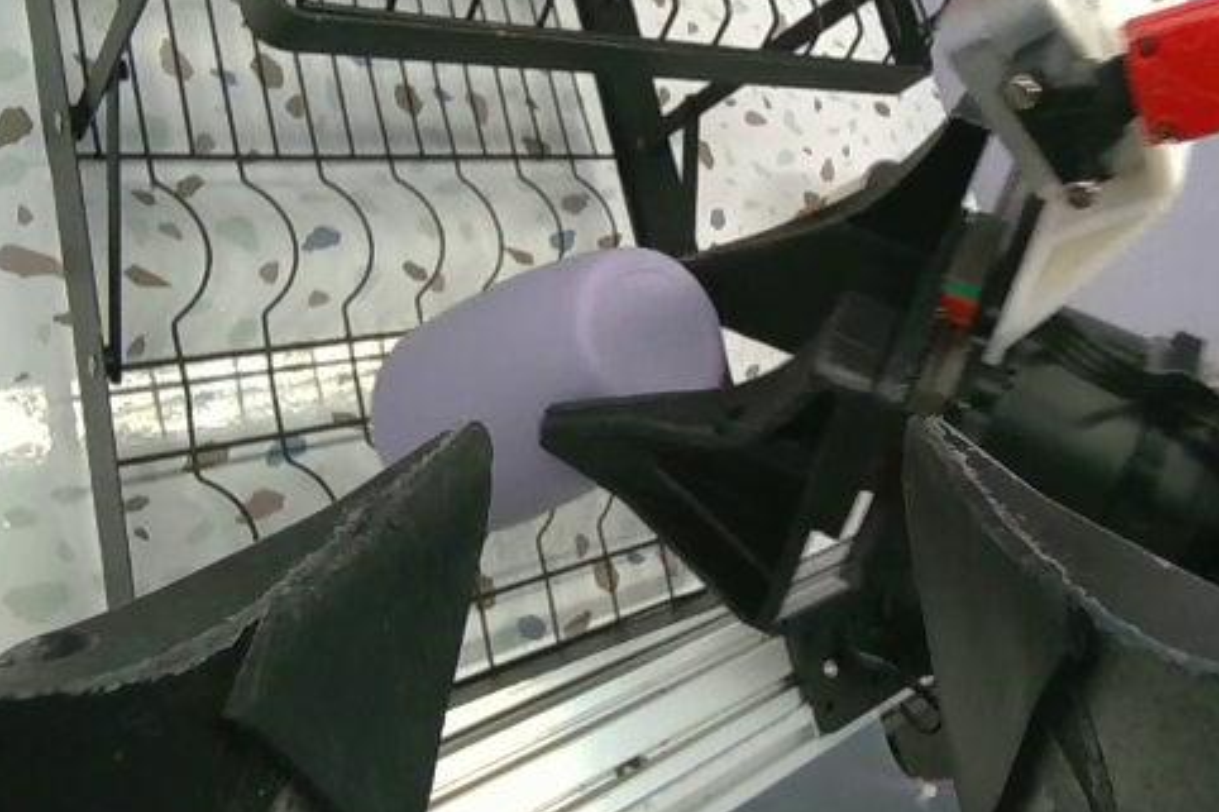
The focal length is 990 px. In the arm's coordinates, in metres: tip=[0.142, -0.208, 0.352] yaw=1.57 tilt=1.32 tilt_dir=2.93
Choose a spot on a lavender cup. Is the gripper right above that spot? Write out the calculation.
Lavender cup: at (550, 375)
Spot straight below the gripper: (196, 604)
Error right in the image ≈ 0.033 m
Error up in the image ≈ 0.045 m
Image right, in the arm's axes = (cos(yaw), sin(yaw)) = (cos(1.57), sin(1.57)) = (0.001, 1.000)
Image up, in the arm's axes = (-sin(yaw), cos(yaw)) = (-1.000, 0.001)
Move = error right × image right + error up × image up = 0.033 × (0.001, 1.000) + 0.045 × (-1.000, 0.001) = (-0.045, 0.033) m
Goal = tip + move = (0.142, -0.208) + (-0.045, 0.033) = (0.097, -0.175) m
Distance to move = √((-0.045)² + 0.033²) = 0.056 m
Lined up (within 0.02 m)? 0.056 ≥ 0.02, so no
